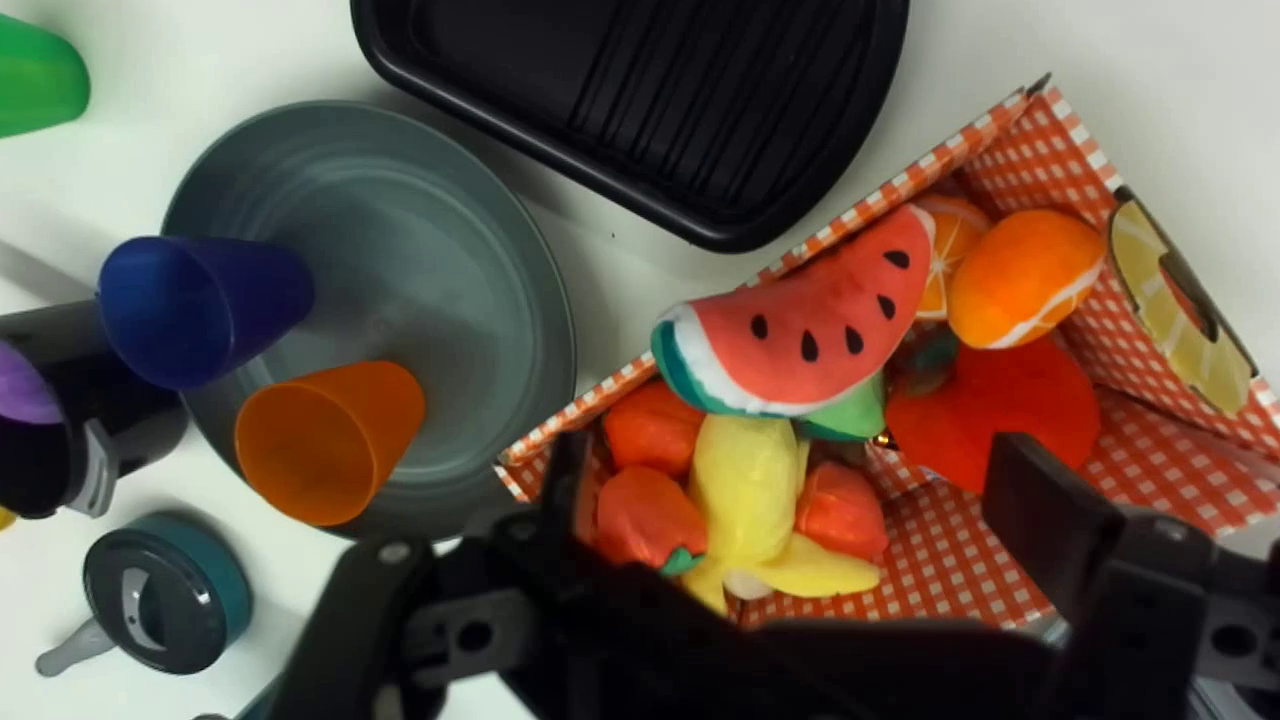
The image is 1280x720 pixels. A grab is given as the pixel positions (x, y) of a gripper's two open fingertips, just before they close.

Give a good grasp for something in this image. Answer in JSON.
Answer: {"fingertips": [[289, 365], [384, 507]]}

